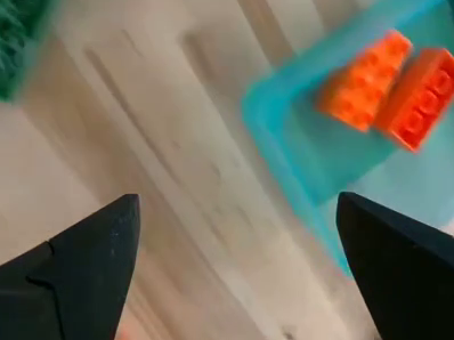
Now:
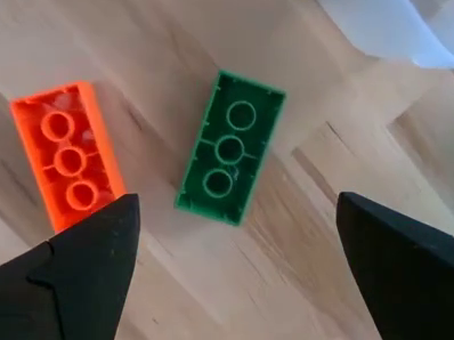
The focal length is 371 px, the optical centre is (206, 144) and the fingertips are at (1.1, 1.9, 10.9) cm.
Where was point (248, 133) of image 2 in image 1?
[31, 18]
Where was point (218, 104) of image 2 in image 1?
out of view
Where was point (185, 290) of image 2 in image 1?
out of view
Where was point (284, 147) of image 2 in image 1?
[76, 44]
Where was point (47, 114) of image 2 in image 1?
out of view
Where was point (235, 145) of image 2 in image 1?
[12, 25]
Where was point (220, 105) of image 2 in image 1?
out of view
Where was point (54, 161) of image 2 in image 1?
out of view
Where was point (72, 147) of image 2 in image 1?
out of view
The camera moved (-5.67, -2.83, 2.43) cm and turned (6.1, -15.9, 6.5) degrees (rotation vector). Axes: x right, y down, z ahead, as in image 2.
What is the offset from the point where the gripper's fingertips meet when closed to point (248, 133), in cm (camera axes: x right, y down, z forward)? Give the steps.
Match in image 1: (31, 18)
Lens distortion: small
Corrected for the turn = (31, 18) rotated by (-6.1, 15.9, -6.5) degrees = (138, 82)
Parallax in x = 138 - 248 = -110 px
Pixels from centre = 138 - 206 = -68 px
Depth = (focal length * move right - pixels from centre * move ahead) / parallax = (371 * (-5.67) - (-68) * 2.43) / (-110) = (-2103.57 - (-165.24)) / (-110) = -1938.33 / (-110) = 17.6 cm
Right of the camera = (x - centre x) * depth / focal length = (248 - 206) * 17.6 / 371 = 2.0 cm
Down from the camera = (y - centre y) * depth / focal length = (133 - 144) * 17.6 / 371 = -0.5 cm
From the fingertips = (right, down, depth) - fingertips = (2.0, -0.5, 17.6) - (1.1, 1.9, 10.9) = (0.9, -2.4, 6.7) cm
Between the fingers? no
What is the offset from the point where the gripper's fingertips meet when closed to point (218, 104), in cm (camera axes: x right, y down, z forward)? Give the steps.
Match in image 1: out of view, so can't triangulate
Depth by eye ~ 16.5 cm
Right of the camera = (x - centre x) * depth / focal length = (218 - 206) * 16.5 / 371 = 0.5 cm
Down from the camera = (y - centre y) * depth / focal length = (104 - 144) * 16.5 / 371 = -1.8 cm
From the fingertips = (right, down, depth) - fingertips = (0.5, -1.8, 16.5) - (1.1, 1.9, 10.9) = (-0.6, -3.7, 5.6) cm
Between the fingers? no
